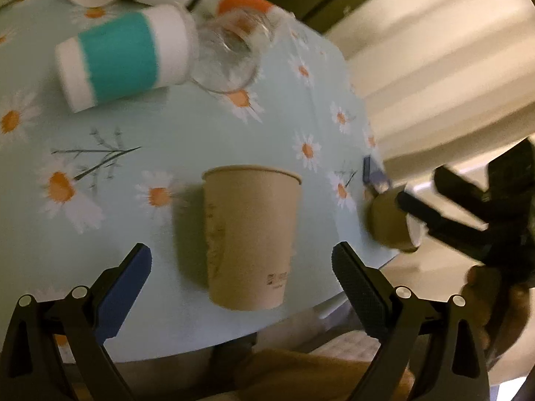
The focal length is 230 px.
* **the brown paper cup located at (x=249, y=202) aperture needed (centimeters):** 5.6
